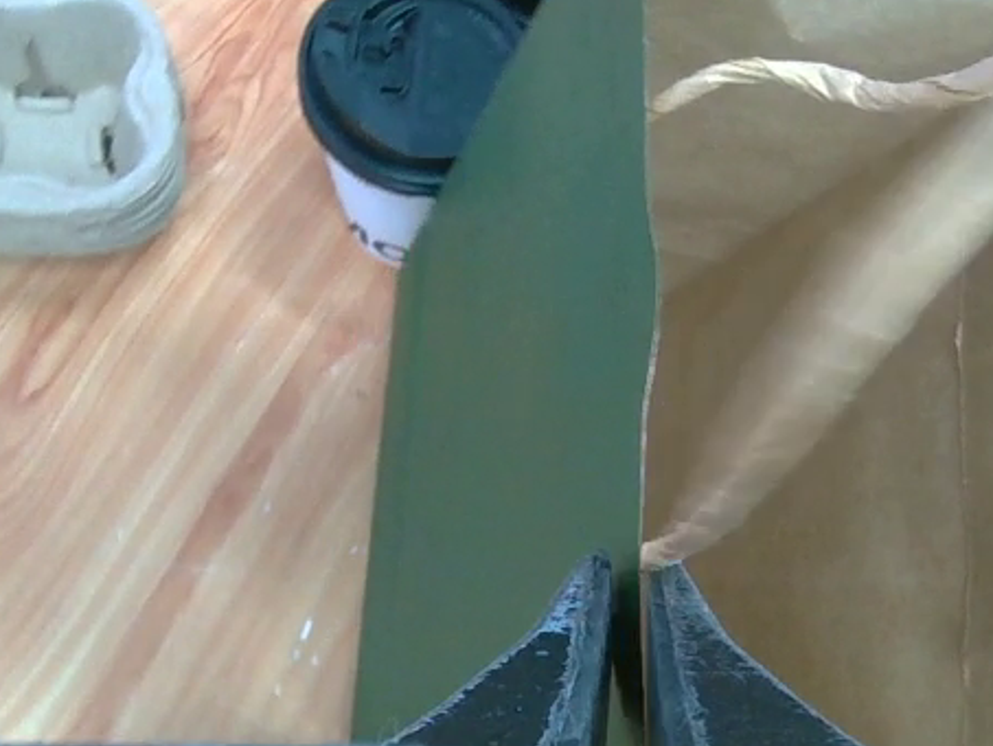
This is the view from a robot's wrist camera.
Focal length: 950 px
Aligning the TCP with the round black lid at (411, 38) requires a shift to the left.
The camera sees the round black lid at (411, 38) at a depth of three hundred forty-six millimetres.
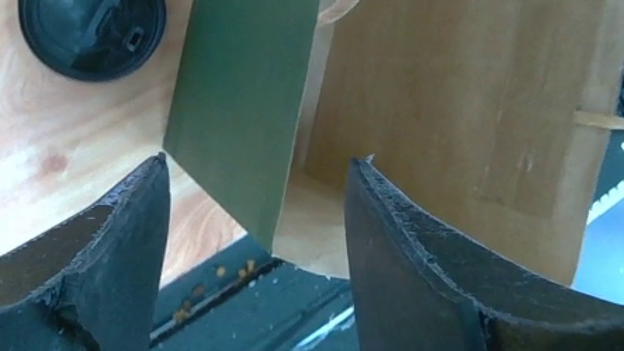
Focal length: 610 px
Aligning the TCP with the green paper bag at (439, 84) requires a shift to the right.
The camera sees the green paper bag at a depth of three hundred one millimetres.
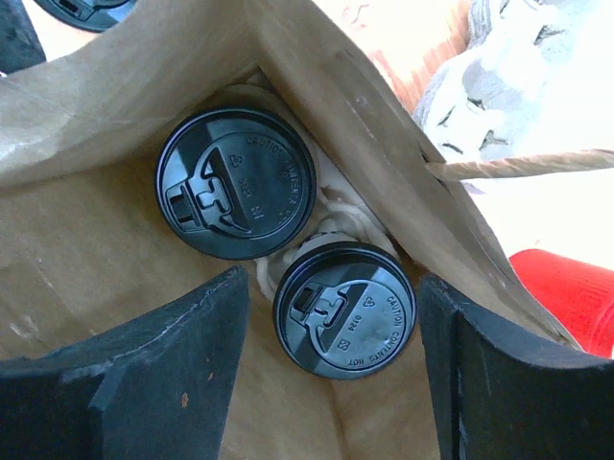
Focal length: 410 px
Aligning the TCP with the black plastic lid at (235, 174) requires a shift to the left.
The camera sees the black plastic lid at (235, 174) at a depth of two hundred twenty-one millimetres.
